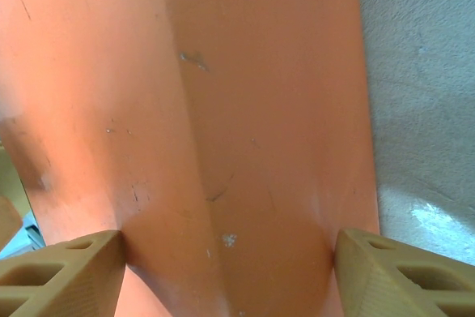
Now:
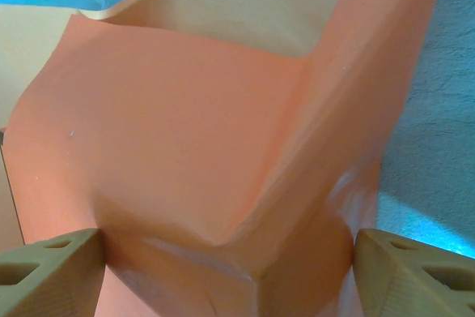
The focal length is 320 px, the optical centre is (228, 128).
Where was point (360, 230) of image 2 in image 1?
on the gripper
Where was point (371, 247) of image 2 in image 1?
on the gripper
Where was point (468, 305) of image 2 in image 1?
on the gripper
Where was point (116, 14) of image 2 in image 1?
out of view
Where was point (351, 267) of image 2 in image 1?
on the gripper
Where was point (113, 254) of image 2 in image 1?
on the gripper
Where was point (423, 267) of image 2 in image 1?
on the gripper
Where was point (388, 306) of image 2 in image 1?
on the gripper
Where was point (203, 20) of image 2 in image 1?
out of view
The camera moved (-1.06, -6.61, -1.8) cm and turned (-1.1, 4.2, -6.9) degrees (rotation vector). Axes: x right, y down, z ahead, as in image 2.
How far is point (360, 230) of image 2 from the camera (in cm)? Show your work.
Same point in image 1: it moves with the camera, so can't triangulate
Estimated depth ≈ 9.0 cm
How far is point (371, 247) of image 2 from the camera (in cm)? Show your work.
Same point in image 1: it moves with the camera, so can't triangulate
Estimated depth ≈ 8.3 cm
